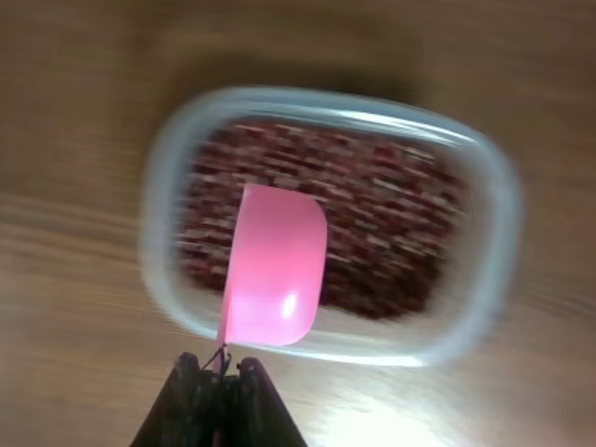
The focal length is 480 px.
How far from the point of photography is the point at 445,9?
0.920 feet

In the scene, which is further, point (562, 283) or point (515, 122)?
point (562, 283)

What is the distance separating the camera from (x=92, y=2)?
254 mm

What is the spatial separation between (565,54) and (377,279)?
172mm

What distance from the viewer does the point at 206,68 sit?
269 mm

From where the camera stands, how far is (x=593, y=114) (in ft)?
0.993

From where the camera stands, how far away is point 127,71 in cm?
26.4

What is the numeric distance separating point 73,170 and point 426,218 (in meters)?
0.200

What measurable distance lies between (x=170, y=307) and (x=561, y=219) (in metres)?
0.238

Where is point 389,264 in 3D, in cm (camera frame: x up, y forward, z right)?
(-2.1, 25.7, 4.6)

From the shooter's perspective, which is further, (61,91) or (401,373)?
(401,373)

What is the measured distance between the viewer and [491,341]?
321 mm

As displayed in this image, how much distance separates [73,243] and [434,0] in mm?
254

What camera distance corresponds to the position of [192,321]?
21.9 centimetres

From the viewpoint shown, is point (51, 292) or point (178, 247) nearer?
point (178, 247)

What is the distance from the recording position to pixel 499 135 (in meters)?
0.298

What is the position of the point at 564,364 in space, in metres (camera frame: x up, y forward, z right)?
(-0.088, 0.330, 0.165)

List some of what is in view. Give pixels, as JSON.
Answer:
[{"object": "clear tub", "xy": [499, 191]}, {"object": "pink spoon", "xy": [277, 268]}]
